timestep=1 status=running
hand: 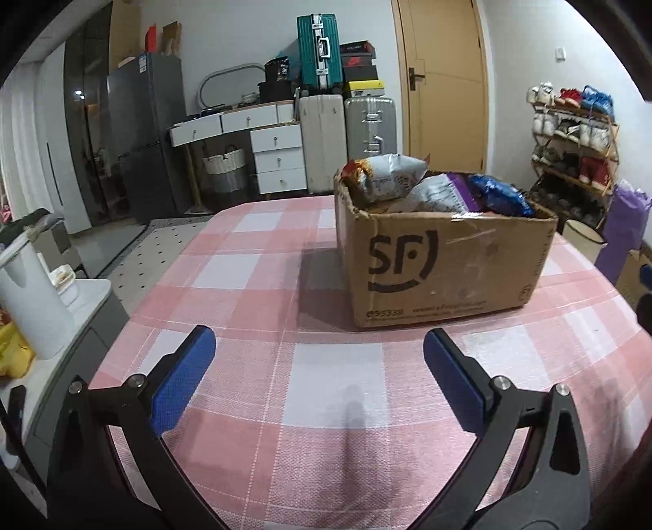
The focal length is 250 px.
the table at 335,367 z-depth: 0.24 m
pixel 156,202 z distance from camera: 2.03 m
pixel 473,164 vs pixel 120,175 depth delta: 0.71 m
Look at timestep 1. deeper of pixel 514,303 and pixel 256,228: Pixel 256,228
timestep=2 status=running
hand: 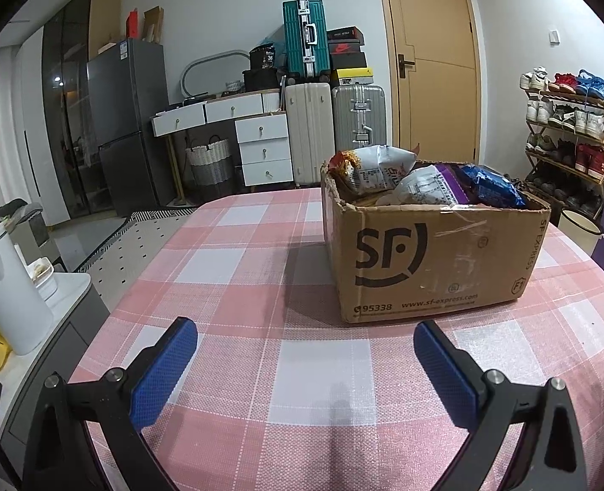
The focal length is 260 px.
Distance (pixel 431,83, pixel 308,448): 3.27 m
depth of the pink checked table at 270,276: 0.37 m
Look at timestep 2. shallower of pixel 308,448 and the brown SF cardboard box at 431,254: Pixel 308,448
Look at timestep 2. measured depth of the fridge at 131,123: 1.72 m
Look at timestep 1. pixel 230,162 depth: 2.01 m
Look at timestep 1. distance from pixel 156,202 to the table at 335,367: 2.52 m
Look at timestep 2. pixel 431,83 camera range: 2.28 m
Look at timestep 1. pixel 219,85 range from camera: 1.88 m
